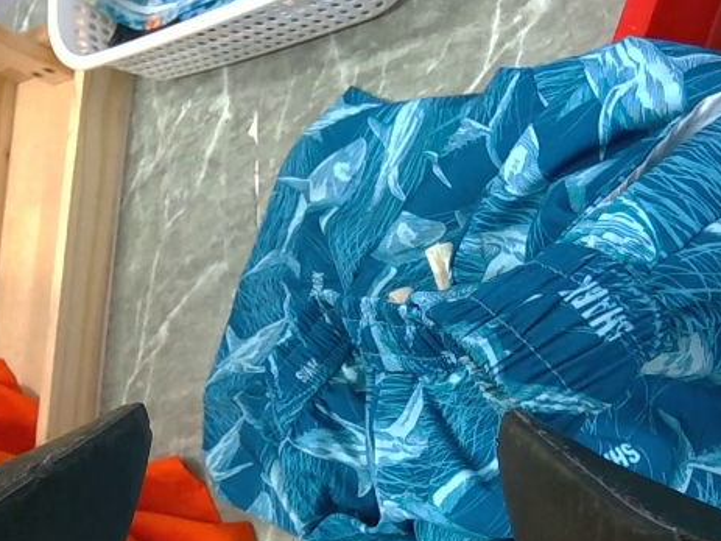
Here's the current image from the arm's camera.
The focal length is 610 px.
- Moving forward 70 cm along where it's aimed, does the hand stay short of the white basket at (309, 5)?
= nope
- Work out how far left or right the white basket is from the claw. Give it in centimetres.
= left by 1.8
